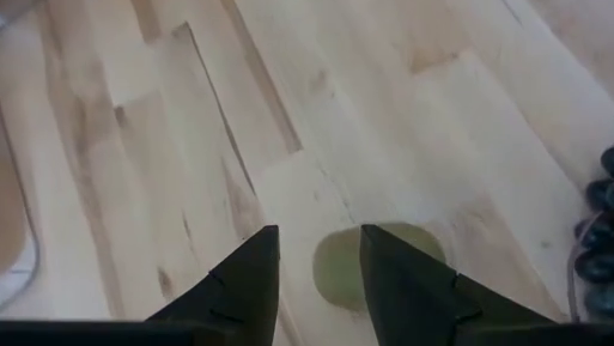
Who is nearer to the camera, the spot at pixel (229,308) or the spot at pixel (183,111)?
the spot at pixel (229,308)

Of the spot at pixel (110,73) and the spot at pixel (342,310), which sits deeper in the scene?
the spot at pixel (110,73)

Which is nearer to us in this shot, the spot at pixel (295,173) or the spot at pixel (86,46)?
the spot at pixel (295,173)

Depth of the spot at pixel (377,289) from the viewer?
91 mm

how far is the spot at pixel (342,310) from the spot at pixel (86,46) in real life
321 mm

